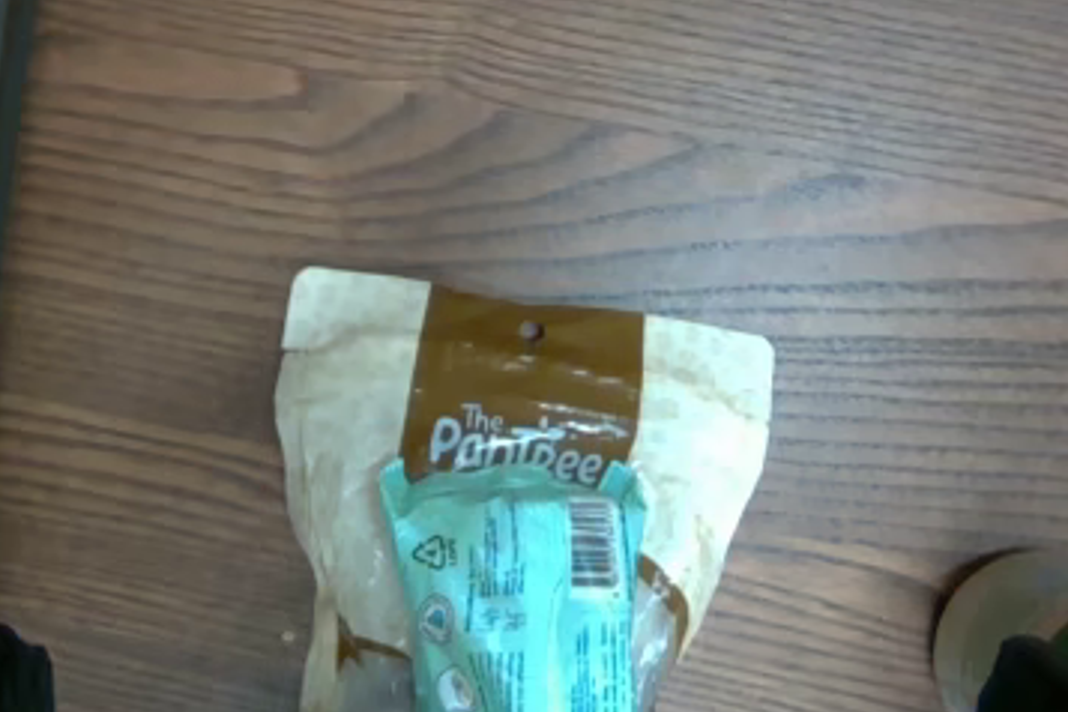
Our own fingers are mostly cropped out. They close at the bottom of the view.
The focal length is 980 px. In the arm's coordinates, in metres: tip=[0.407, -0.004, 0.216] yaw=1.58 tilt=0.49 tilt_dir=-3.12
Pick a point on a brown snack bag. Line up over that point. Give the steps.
Brown snack bag: pixel (444, 378)
Spot straight below the gripper: (502, 480)
Offset right in the image ≈ -0.018 m
Offset up in the image ≈ 0.028 m
Image right, in the arm's axes = (cos(yaw), sin(yaw)) = (cos(1.58), sin(1.58)) = (-0.009, 1.000)
Image up, in the arm's axes = (-sin(yaw), cos(yaw)) = (-1.000, -0.009)
Move = offset right · image right + offset up · image up = -0.018 · (-0.009, 1.000) + 0.028 · (-1.000, -0.009) = (-0.028, -0.018) m
Goal = tip + move = (0.407, -0.004) + (-0.028, -0.018) = (0.379, -0.022) m
Distance to move = √((-0.028)² + (-0.018)²) = 0.033 m
Lined up before the move (within 0.02 m)? 0.033 ≥ 0.02, so no
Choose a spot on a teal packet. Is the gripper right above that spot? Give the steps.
Teal packet: pixel (516, 542)
Spot straight below the gripper: (502, 480)
Offset right in the image ≈ 0.005 m
Offset up in the image ≈ -0.016 m
Image right, in the arm's axes = (cos(yaw), sin(yaw)) = (cos(1.58), sin(1.58)) = (-0.009, 1.000)
Image up, in the arm's axes = (-sin(yaw), cos(yaw)) = (-1.000, -0.009)
Move = offset right · image right + offset up · image up = 0.005 · (-0.009, 1.000) + (-0.016) · (-1.000, -0.009) = (0.016, 0.005) m
Goal = tip + move = (0.407, -0.004) + (0.016, 0.005) = (0.423, 0.001) m
Distance to move = √(0.016² + 0.005²) = 0.017 m
Lined up (within 0.02 m)? 0.017 < 0.02, so yes
